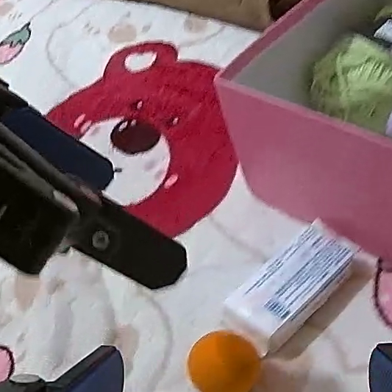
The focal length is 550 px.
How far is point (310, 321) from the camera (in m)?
0.326
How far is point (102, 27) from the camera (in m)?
0.598
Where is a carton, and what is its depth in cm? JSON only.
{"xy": [296, 282], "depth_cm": 32.3}
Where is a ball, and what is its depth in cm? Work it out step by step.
Location: (224, 365)
Edge pixels: (195, 343), (252, 388)
Span in pixels = sqrt((252 - 195)^2 + (388 - 343)^2) = 73 px
Physical span ≈ 3.9 cm
Distance from the camera = focal length * physical span / span in pixels = 550 * 3.9 / 73 = 29.4 cm
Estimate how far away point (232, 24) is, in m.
0.539
